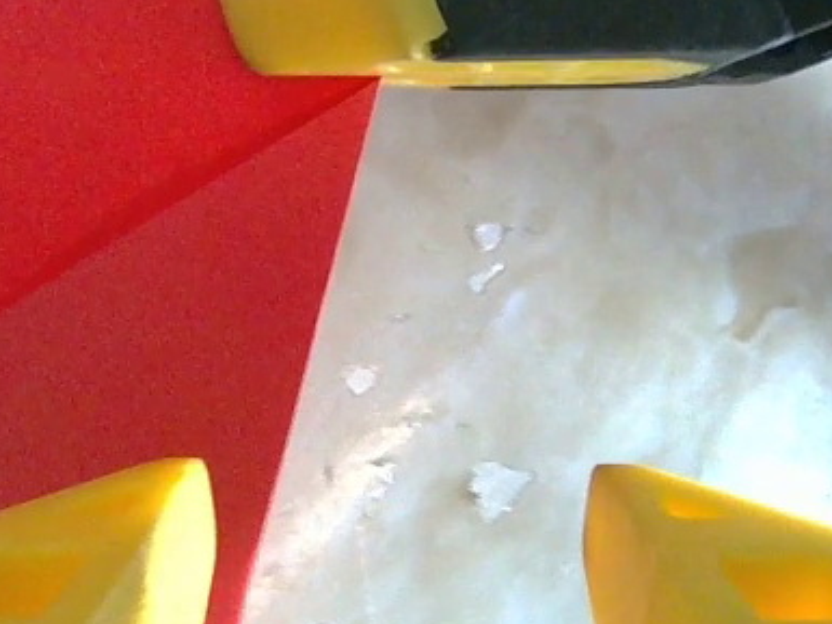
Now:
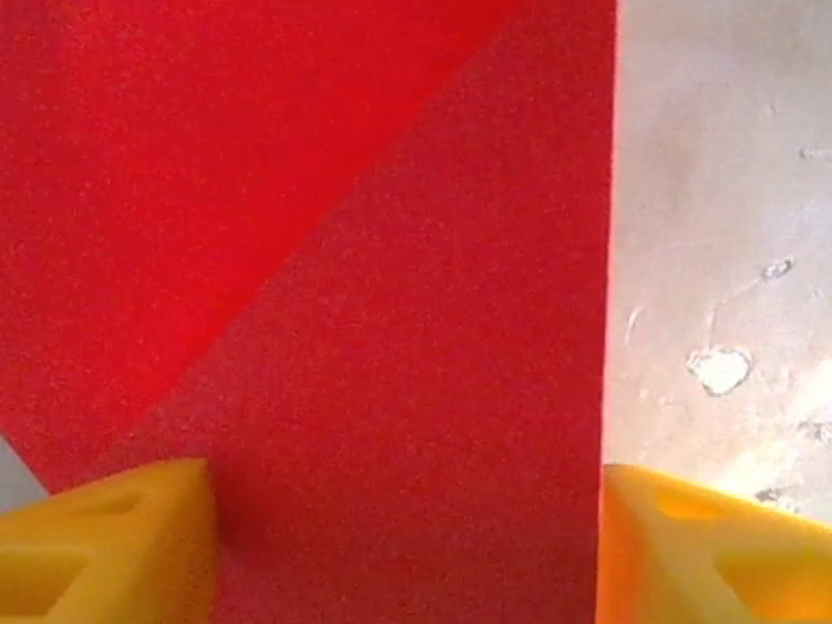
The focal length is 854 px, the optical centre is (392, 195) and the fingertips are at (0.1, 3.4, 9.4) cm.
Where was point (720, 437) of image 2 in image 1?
[356, 423]
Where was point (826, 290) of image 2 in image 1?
[425, 334]
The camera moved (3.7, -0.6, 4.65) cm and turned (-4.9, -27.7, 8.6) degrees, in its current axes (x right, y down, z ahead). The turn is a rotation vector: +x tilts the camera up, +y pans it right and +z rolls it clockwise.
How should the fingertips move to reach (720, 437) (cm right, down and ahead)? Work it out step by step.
Same point in image 1: (356, 423)
Lens distortion: small
With the camera's turn undone = (356, 423) rotated by (4.9, 27.7, -8.6) degrees = (825, 336)
Disparity in x = 825 - 720 = 105 px
Pixels from centre = 825 - 392 = 433 px
Depth = (focal length × move right - pixels from centre × move ahead) / disparity = (854 × 3.7 - 433 × 4.65) / 105 = (3159.8 - 2013.45) / 105 = 1146.35 / 105 = 10.9 cm
Right of the camera = (x - centre x) × depth / focal length = (720 - 392) × 10.9 / 854 = 4.2 cm
Down from the camera = (y - centre y) × depth / focal length = (437 - 195) × 10.9 / 854 = 3.1 cm
Offset = (right, down, depth) - fingertips = (4.2, 3.1, 10.9) - (0.1, 3.4, 9.4) = (4.1, -0.3, 1.5) cm
Between the fingers? no
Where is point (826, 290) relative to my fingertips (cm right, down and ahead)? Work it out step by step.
Same point in image 1: (425, 334)
Lens distortion: too large to triangulate
Depth ≈ 11.8 cm
Right of the camera = (x - centre x) × depth / focal length = (826 - 392) × 11.8 / 854 = 6.0 cm
Down from the camera = (y - centre y) × depth / focal length = (290 - 195) × 11.8 / 854 = 1.3 cm
Offset = (right, down, depth) - fingertips = (6.0, 1.3, 11.8) - (0.1, 3.4, 9.4) = (5.9, -2.1, 2.4) cm
Between the fingers? no
